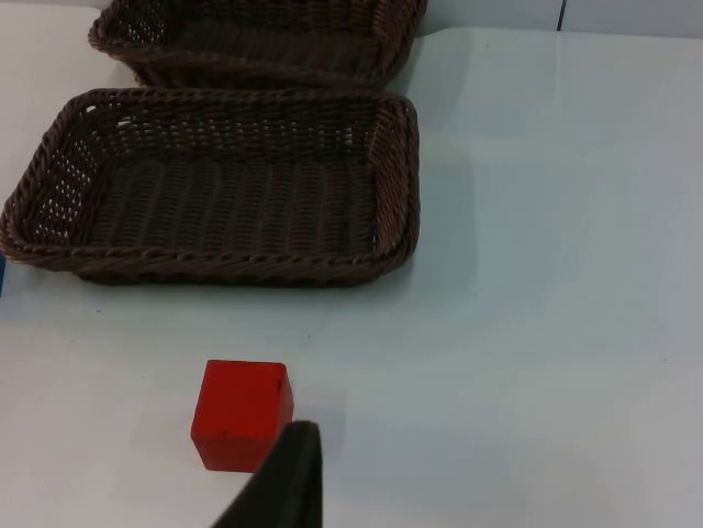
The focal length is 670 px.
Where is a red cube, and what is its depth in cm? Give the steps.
Position in the image: (245, 402)
Edges: (239, 471), (245, 362)
Span in pixels = sqrt((245 - 239)**2 + (471 - 362)**2) = 109 px
True span ~ 6.6 cm
Distance = focal length * true span / span in pixels = 670 * 6.6 / 109 = 40.6 cm
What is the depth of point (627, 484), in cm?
39.4
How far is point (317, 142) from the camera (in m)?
0.567
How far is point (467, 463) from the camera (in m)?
0.407
